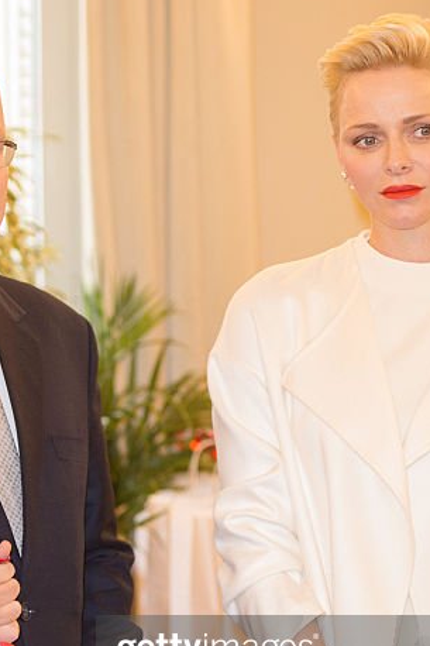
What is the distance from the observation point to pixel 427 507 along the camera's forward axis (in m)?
1.89

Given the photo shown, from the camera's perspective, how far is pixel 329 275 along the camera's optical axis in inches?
79.7

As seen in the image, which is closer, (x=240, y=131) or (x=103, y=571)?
(x=103, y=571)

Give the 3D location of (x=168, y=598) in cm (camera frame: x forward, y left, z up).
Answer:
(346, 11, -64)

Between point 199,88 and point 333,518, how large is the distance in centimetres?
311

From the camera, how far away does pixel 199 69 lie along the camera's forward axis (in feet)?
15.8

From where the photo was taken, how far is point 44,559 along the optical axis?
6.00 ft

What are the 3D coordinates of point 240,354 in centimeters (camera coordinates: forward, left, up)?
(197, -3, -4)

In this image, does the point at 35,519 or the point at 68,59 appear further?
the point at 68,59

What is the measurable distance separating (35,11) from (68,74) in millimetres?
224

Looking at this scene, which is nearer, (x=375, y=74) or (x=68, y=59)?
(x=375, y=74)

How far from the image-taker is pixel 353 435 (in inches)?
74.2

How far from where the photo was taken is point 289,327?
198 centimetres

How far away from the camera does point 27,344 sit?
6.52ft

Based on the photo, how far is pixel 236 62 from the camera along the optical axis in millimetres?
4813

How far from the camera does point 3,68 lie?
4.93 m

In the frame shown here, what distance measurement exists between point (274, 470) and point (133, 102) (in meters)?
2.99

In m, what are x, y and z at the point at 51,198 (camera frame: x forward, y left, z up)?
(4.95, 0.54, 0.41)

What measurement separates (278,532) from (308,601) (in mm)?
101

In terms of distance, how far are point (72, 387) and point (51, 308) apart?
131 millimetres

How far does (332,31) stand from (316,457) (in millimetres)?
3352
